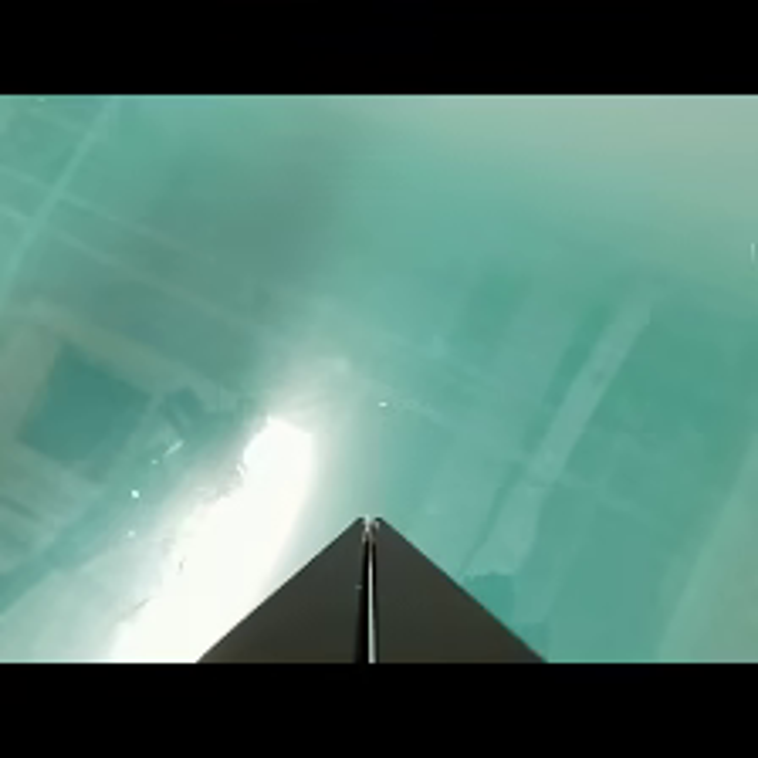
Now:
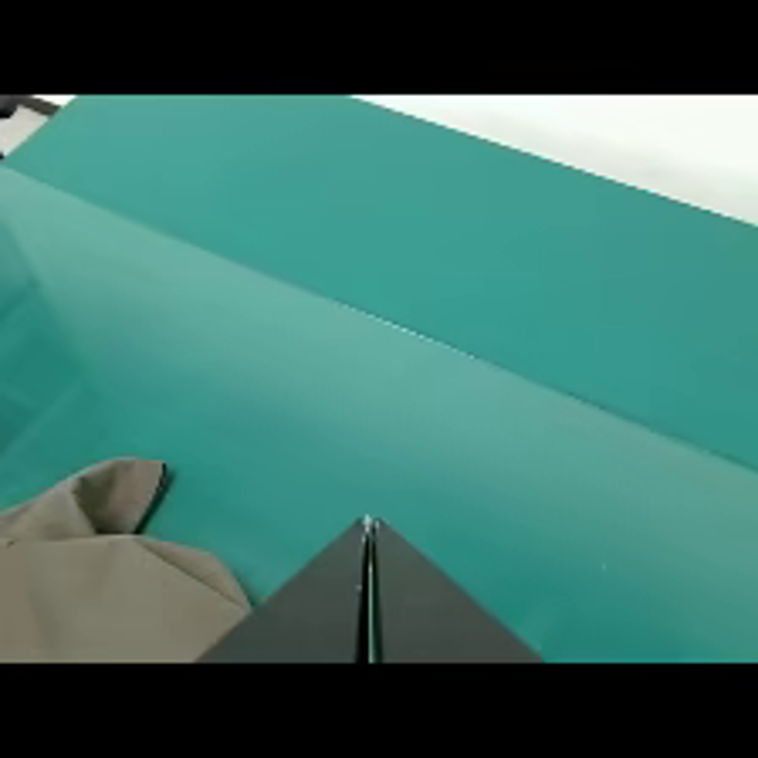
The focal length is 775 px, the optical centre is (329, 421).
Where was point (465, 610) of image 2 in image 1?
on the gripper
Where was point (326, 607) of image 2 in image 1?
on the gripper
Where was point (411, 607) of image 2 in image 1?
on the gripper
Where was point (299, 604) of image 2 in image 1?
on the gripper
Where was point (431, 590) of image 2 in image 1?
on the gripper
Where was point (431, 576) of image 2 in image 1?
on the gripper
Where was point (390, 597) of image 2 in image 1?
on the gripper
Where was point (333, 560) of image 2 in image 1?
on the gripper
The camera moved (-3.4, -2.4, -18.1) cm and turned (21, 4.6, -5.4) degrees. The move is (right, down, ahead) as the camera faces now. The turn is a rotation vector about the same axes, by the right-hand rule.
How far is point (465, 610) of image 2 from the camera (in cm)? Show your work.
In image 1: it moves with the camera, so can't triangulate
Depth by eye: about 12.4 cm
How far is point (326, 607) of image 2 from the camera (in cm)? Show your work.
In image 1: it moves with the camera, so can't triangulate
Depth by eye: about 12.2 cm
